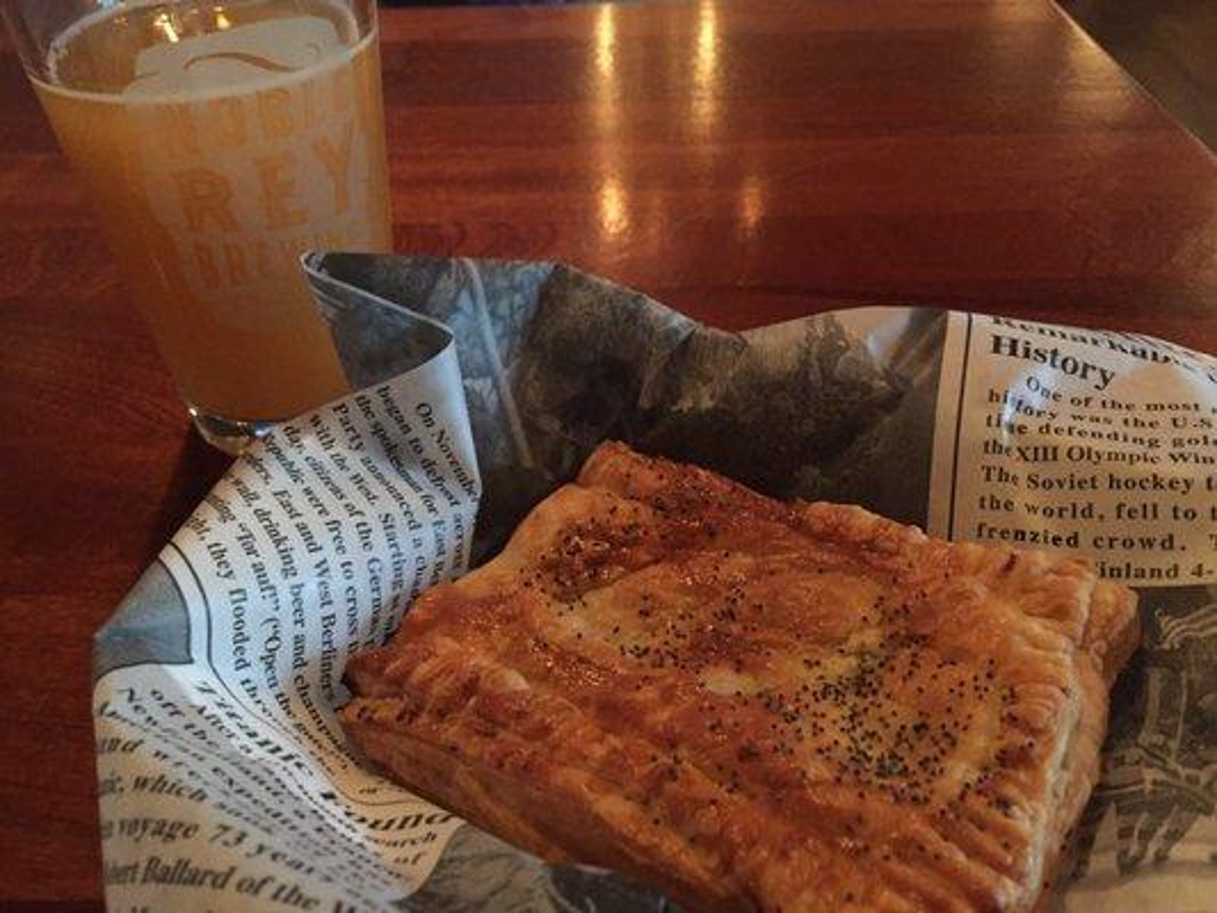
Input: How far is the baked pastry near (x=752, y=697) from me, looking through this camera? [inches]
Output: ~15.2 inches
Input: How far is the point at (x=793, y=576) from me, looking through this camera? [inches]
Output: ~16.2 inches
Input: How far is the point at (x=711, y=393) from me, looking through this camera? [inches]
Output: ~17.6 inches
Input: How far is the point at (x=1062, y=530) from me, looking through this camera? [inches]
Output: ~16.7 inches
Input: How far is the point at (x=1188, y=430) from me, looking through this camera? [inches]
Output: ~16.6 inches
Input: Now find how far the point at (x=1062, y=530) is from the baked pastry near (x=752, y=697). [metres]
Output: ~0.084 metres
